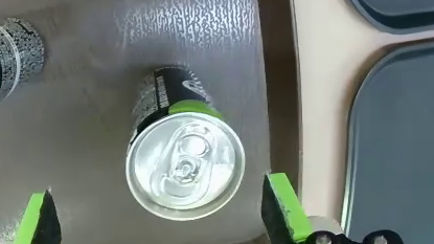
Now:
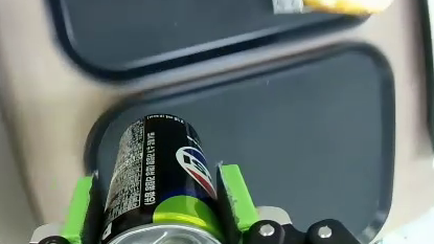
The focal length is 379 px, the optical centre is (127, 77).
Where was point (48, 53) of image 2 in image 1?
out of view
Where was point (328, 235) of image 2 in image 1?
on the gripper
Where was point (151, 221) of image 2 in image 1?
moved
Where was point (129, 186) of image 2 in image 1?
moved
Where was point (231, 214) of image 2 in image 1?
on the gripper
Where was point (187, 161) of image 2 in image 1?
moved
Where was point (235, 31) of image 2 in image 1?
out of view
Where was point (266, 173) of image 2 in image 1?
out of view
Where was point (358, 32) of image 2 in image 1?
out of view
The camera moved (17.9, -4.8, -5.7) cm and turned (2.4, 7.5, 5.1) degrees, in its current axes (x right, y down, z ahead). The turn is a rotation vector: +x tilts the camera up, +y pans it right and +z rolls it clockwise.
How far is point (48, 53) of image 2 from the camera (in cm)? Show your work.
Same point in image 1: out of view, so can't triangulate
Estimated depth ≈ 33.1 cm
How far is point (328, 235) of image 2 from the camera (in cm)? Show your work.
Same point in image 1: it moves with the camera, so can't triangulate
Estimated depth ≈ 9.4 cm
